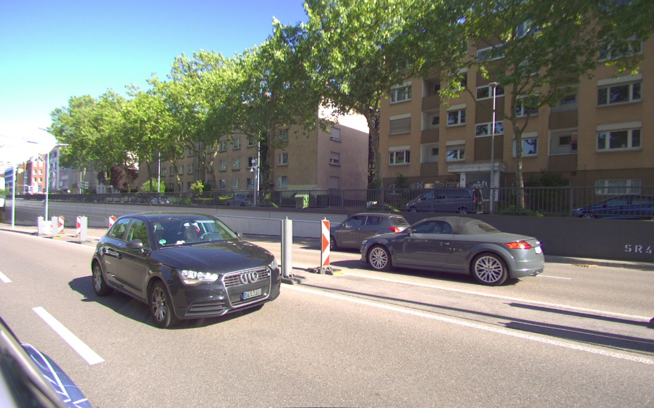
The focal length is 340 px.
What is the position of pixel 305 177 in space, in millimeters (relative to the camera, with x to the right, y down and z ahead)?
(-1845, -2787, 37943)

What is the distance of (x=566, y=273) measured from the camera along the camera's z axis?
595 centimetres

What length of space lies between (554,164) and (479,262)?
20.4 m

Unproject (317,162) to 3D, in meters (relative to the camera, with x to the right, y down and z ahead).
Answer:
(-0.46, -4.27, 36.93)

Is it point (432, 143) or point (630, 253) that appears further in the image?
point (432, 143)

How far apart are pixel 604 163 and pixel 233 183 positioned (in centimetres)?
3975

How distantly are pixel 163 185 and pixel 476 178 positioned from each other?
5523 cm

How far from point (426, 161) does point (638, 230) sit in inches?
799

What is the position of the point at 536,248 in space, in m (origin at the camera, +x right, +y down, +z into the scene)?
(3.86, 0.79, 6.11)

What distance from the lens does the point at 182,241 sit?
5.47 metres

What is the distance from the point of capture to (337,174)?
39396 millimetres

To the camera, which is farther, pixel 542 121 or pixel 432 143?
pixel 432 143

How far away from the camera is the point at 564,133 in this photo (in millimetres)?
23545

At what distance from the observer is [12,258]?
1158 cm

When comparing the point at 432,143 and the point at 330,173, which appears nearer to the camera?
the point at 432,143

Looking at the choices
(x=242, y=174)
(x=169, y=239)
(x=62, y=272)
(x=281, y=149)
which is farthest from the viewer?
(x=242, y=174)

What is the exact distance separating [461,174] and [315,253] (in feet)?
53.2

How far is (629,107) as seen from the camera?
20.2m

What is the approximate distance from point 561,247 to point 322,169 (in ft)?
105

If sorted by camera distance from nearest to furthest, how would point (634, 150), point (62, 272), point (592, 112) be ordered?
point (62, 272) < point (634, 150) < point (592, 112)

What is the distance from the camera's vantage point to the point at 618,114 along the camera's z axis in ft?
67.3

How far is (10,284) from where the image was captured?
23.2ft

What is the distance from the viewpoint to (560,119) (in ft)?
73.5
